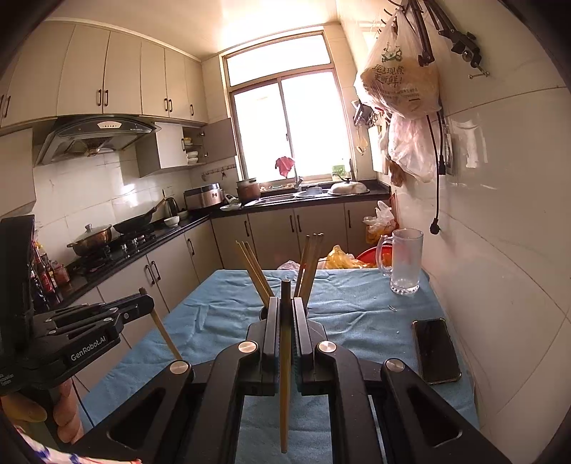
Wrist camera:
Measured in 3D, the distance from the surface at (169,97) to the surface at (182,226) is 46.9 inches.
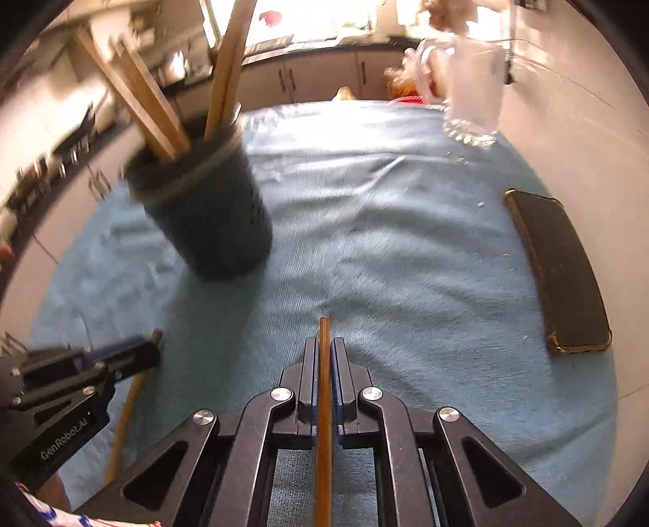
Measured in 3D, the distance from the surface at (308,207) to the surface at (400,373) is 5.9 inches.
